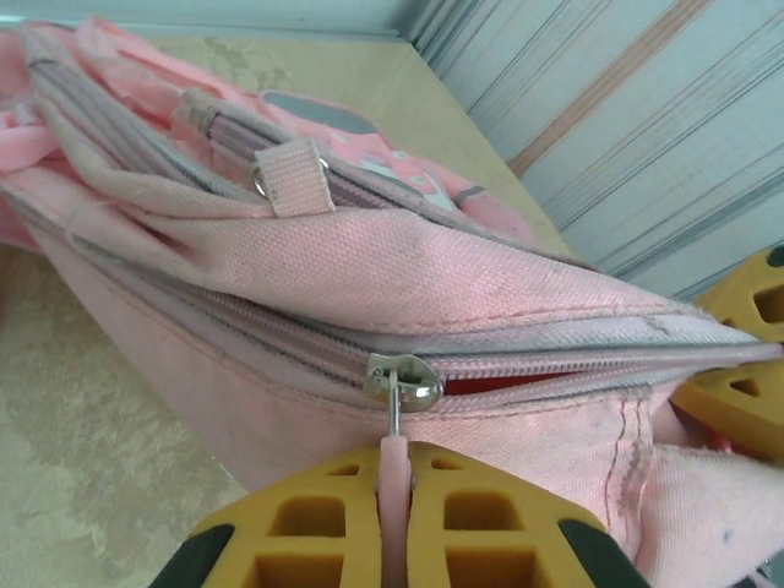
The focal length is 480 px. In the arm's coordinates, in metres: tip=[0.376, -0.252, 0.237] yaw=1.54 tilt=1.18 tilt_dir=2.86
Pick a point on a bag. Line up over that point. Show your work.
Bag: pixel (249, 239)
Spot straight below the gripper: (391, 465)
Offset right in the picture ≈ -0.039 m
Offset up in the picture ≈ 0.031 m
Picture right, in the arm's axes = (cos(yaw), sin(yaw)) = (cos(1.54), sin(1.54)) = (0.031, 1.000)
Picture up, in the arm's axes = (-sin(yaw), cos(yaw)) = (-1.000, 0.031)
Move = offset right * picture right + offset up * picture up = -0.039 * (0.031, 1.000) + 0.031 * (-1.000, 0.031) = (-0.032, -0.038) m
Target = tip + move = (0.376, -0.252) + (-0.032, -0.038) = (0.344, -0.290) m
Length of the move = sqrt((-0.032)^2 + (-0.038)^2) = 0.050 m
Lined up already (within 0.02 m)? 0.050 >= 0.02, so no
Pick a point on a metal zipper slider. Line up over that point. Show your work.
Metal zipper slider: pixel (398, 380)
Spot straight below the gripper: (391, 465)
Offset right in the picture ≈ -0.009 m
Offset up in the picture ≈ 0.009 m
Picture right, in the arm's axes = (cos(yaw), sin(yaw)) = (cos(1.54), sin(1.54)) = (0.031, 1.000)
Picture up, in the arm's axes = (-sin(yaw), cos(yaw)) = (-1.000, 0.031)
Move = offset right * picture right + offset up * picture up = -0.009 * (0.031, 1.000) + 0.009 * (-1.000, 0.031) = (-0.009, -0.009) m
Target = tip + move = (0.376, -0.252) + (-0.009, -0.009) = (0.367, -0.261) m
Length of the move = sqrt((-0.009)^2 + (-0.009)^2) = 0.013 m
Lined up already (within 0.02 m)? 0.013 < 0.02, so yes
